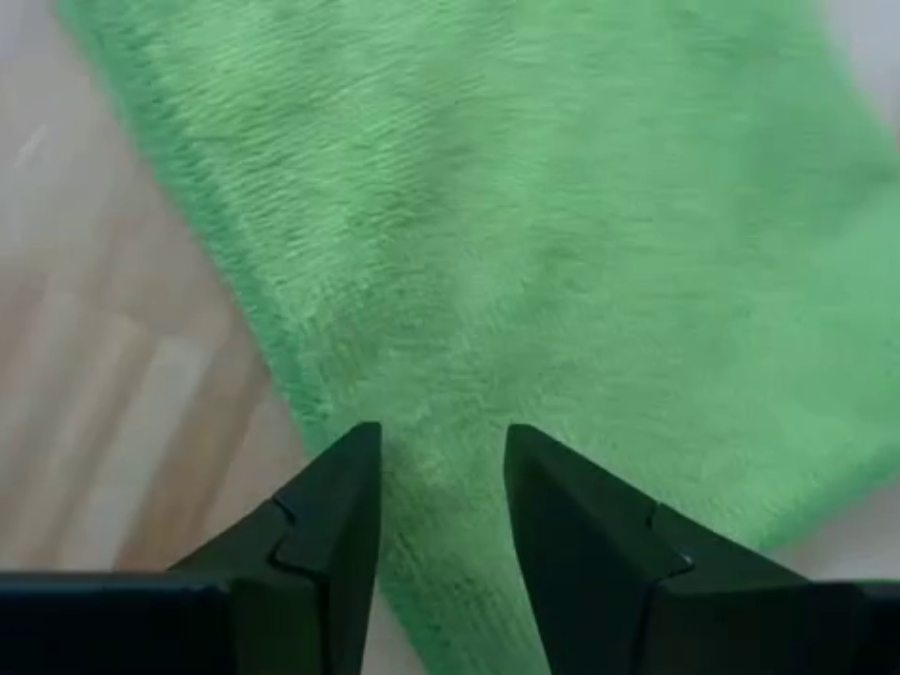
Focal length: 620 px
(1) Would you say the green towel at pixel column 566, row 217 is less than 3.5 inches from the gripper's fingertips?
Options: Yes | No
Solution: Yes
